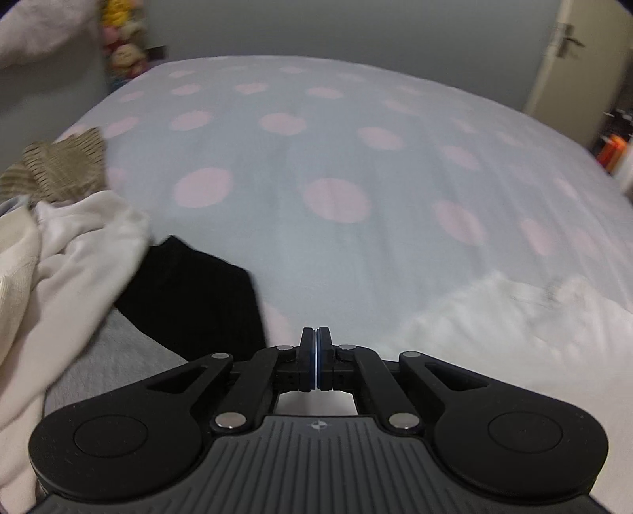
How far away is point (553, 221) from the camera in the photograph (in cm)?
36.9

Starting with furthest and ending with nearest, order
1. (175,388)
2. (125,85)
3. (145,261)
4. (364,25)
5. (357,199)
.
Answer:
(364,25) > (125,85) > (357,199) > (145,261) > (175,388)

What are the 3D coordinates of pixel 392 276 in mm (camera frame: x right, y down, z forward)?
(67, 11, 260)

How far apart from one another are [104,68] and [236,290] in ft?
6.210

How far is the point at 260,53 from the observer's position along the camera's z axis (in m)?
1.305

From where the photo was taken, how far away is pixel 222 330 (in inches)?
7.39

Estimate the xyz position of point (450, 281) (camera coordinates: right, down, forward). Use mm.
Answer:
(127, 16, 264)

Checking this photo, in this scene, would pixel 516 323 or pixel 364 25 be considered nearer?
pixel 516 323

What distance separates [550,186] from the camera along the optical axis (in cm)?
45.1

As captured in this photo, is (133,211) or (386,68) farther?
(386,68)

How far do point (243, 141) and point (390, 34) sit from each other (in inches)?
54.58

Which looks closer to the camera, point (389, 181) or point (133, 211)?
point (133, 211)

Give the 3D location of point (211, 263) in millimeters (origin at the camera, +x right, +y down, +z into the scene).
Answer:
(-83, -1, 219)

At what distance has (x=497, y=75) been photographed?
1.191 meters

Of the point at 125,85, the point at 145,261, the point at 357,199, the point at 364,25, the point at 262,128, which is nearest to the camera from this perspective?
the point at 145,261

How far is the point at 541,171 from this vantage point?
0.487 metres

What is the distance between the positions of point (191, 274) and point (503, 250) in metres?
0.332

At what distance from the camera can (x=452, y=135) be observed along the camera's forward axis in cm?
49.1

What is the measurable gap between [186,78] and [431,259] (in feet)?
2.258

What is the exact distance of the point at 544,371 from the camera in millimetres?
209

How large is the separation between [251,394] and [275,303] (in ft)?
0.518

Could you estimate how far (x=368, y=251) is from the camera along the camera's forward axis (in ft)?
0.901

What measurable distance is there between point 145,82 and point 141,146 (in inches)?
15.91
